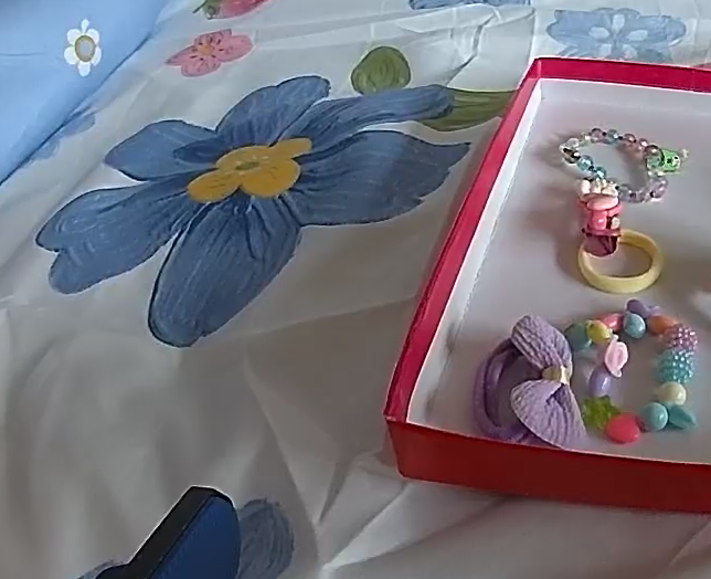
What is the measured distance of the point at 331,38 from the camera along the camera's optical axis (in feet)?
2.002

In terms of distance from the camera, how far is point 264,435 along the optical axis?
0.279 m

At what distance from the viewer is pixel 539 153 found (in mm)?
387

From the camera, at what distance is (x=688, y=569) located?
185 millimetres

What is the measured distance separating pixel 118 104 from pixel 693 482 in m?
0.564

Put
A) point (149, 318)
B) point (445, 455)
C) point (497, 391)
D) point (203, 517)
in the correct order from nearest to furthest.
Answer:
point (203, 517)
point (445, 455)
point (497, 391)
point (149, 318)

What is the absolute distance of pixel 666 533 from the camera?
0.198 metres

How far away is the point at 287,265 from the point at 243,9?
1.415 feet

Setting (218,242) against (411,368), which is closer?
(411,368)

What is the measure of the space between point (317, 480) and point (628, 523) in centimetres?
11.3

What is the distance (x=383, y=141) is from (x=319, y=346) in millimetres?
189

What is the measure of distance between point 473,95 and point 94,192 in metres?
0.286

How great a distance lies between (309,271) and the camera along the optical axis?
359mm

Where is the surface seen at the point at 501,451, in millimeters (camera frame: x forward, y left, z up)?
(213, -45, -51)

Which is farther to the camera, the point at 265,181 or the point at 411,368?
the point at 265,181

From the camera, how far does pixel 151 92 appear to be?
0.591m

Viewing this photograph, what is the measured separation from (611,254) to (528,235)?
4.3cm

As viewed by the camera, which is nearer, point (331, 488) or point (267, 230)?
point (331, 488)

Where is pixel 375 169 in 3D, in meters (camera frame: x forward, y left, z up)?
(0.426, -0.011, 0.073)

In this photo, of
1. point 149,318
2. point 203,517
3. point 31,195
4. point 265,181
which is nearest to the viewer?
point 203,517

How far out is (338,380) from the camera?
0.293m

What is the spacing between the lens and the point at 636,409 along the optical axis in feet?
0.788

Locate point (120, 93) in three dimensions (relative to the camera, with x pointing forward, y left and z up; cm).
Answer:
(61.2, 22.7, 17.9)
